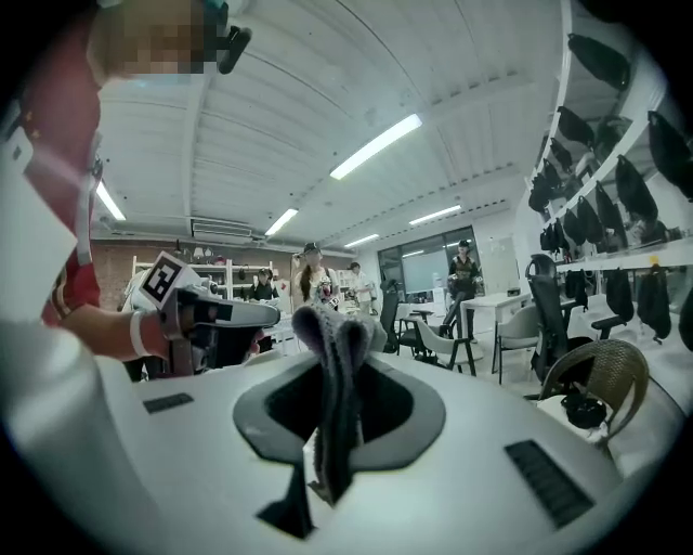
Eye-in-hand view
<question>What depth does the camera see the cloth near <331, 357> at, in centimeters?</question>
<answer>I'd say 8 centimeters.</answer>
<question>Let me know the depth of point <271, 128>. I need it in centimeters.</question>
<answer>138 centimeters from the camera.</answer>
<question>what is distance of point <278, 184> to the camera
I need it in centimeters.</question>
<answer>I'd say 240 centimeters.</answer>
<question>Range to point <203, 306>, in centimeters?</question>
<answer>16 centimeters.</answer>
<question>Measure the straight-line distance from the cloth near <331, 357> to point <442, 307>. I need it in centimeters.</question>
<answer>Around 518 centimeters.</answer>
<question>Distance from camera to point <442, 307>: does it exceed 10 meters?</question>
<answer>No</answer>
